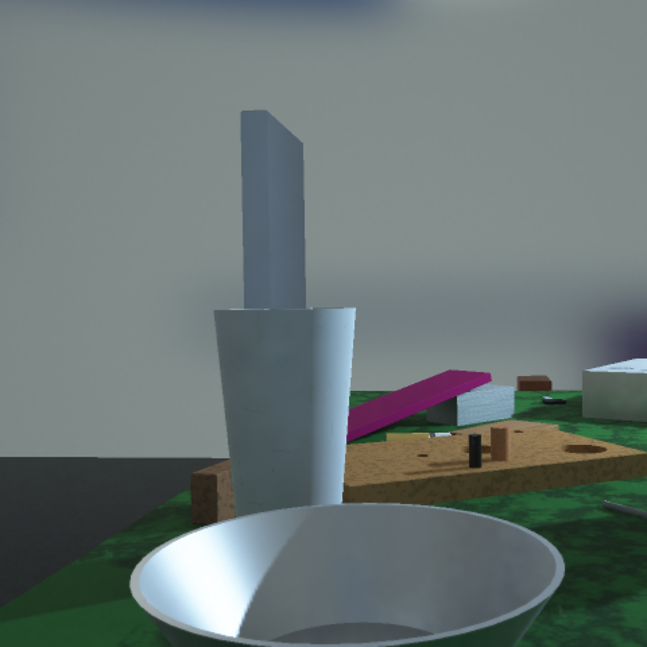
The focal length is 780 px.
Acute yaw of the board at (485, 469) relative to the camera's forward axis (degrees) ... 72
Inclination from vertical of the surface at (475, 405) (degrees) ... 0
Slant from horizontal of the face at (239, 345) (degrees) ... 85
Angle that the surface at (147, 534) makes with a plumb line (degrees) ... 90
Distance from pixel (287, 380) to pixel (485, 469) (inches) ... 7
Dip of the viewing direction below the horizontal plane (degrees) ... 1
